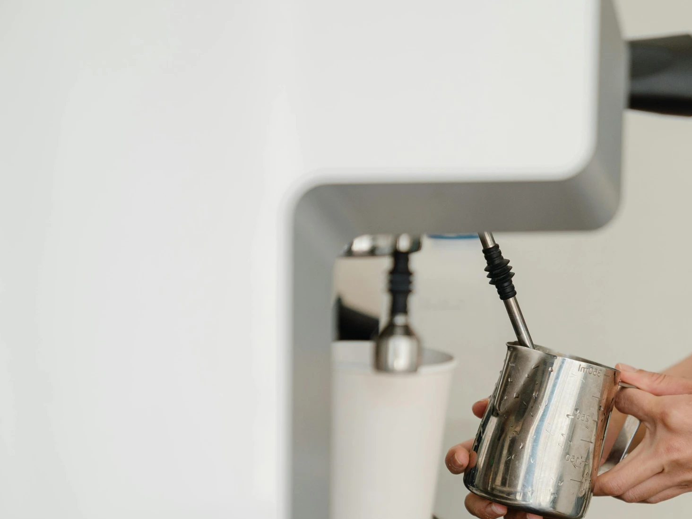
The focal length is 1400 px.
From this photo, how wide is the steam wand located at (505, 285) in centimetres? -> 1.0 centimetres
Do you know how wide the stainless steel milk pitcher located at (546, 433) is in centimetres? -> 8.6 centimetres
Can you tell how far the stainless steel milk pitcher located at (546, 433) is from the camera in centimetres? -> 85.0 centimetres
